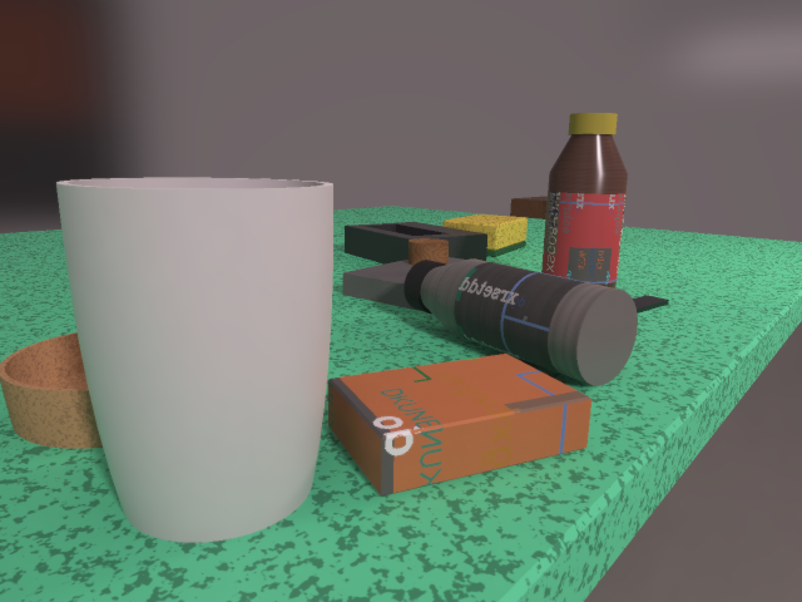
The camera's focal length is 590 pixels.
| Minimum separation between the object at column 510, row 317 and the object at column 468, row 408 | 0.025 metres |
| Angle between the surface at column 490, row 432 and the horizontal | 90° |
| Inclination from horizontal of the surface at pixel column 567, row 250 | 90° |
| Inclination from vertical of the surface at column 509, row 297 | 33° |
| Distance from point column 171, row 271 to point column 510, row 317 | 0.173 metres |
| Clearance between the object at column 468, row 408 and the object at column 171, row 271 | 0.011 metres |
